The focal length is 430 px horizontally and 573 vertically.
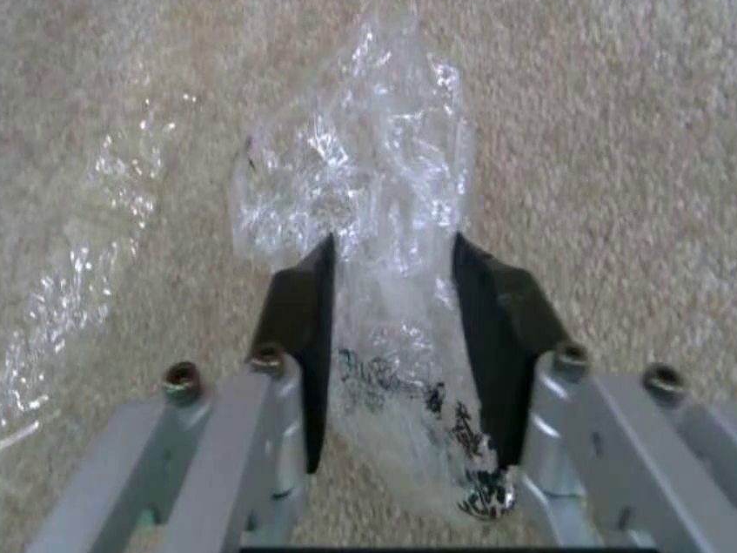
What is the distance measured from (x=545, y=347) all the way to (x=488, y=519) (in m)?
0.061

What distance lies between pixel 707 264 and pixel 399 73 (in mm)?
120

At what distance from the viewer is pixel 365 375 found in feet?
0.442

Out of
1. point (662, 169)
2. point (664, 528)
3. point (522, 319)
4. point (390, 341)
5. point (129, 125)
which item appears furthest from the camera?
point (129, 125)

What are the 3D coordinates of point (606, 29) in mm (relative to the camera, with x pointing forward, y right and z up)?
(182, 102, 80)

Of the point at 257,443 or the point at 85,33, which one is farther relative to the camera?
the point at 85,33

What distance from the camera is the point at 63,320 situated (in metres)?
0.177

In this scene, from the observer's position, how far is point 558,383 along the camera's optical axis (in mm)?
80

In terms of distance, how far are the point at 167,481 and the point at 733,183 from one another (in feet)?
0.641

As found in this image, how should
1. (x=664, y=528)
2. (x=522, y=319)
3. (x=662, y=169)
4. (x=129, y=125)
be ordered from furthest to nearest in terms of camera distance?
(x=129, y=125)
(x=662, y=169)
(x=522, y=319)
(x=664, y=528)

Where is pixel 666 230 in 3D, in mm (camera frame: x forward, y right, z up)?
(155, 108, 13)

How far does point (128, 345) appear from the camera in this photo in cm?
17.0

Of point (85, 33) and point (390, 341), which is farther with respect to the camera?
point (85, 33)

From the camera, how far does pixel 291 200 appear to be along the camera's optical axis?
0.508ft

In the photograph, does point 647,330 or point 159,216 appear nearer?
point 647,330

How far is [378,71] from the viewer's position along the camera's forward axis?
15.4cm

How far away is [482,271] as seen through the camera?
0.111 metres

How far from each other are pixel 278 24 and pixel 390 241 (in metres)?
0.119

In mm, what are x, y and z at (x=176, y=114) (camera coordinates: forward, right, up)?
(200, -92, 58)

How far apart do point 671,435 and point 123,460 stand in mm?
84

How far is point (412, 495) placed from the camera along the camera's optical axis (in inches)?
5.31

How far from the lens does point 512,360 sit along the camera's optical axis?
0.091 meters
